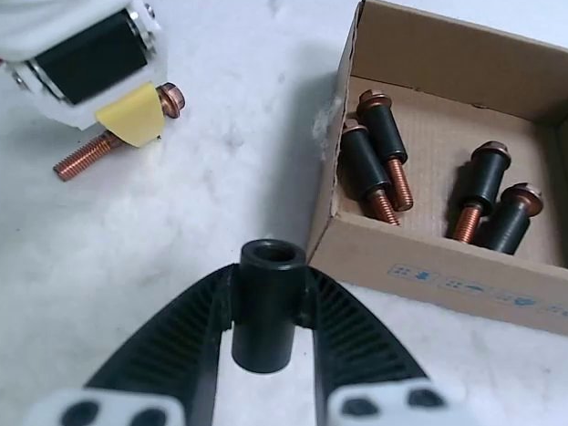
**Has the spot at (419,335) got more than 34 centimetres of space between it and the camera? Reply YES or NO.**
NO

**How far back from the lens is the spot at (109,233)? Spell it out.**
nineteen centimetres

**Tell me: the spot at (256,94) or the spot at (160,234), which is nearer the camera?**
the spot at (160,234)

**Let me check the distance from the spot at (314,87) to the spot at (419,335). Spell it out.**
fifteen centimetres

